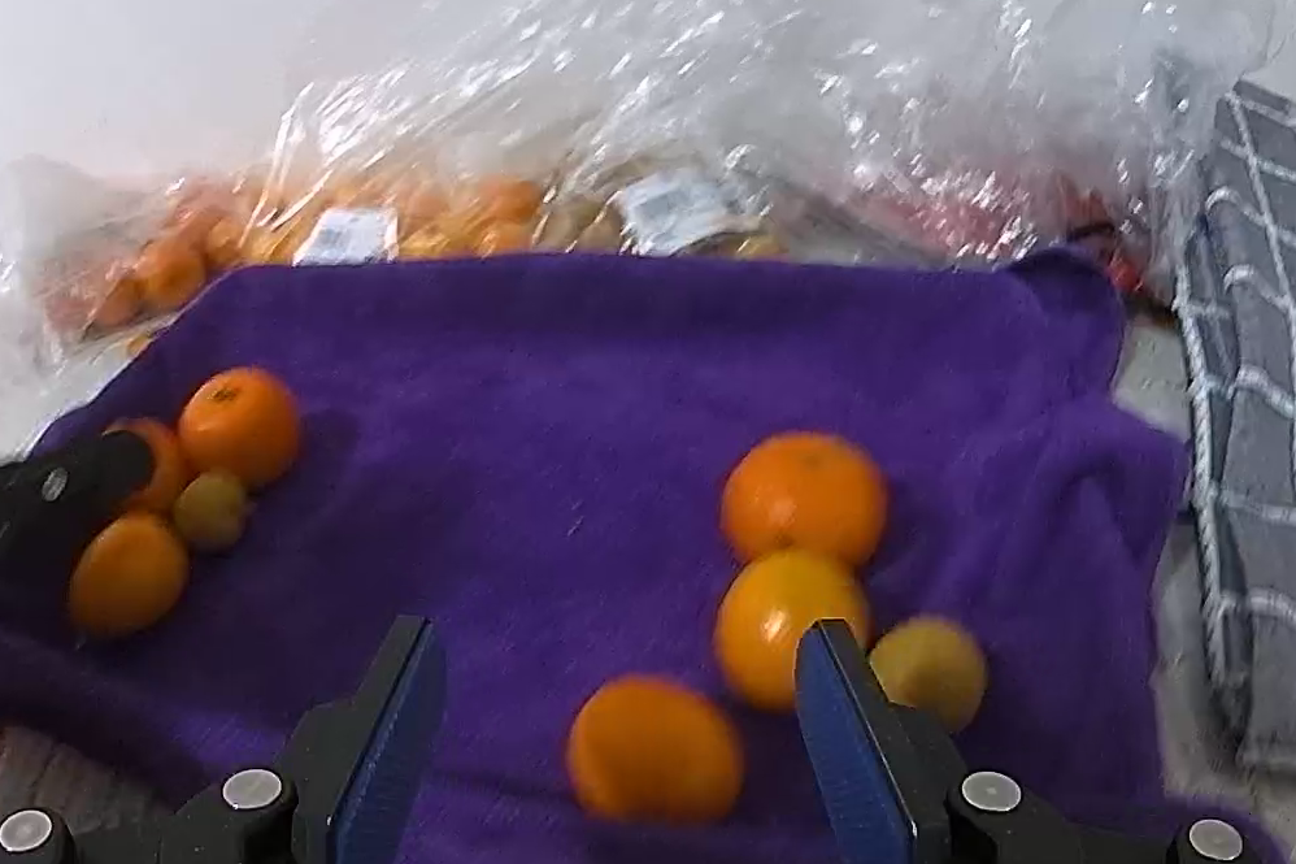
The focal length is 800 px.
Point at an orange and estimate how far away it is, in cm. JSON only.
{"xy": [803, 487], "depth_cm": 19.2}
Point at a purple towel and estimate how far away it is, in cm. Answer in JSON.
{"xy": [522, 434], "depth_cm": 26.6}
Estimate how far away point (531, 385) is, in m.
0.287
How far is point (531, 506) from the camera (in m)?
0.238
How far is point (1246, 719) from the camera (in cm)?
13.3
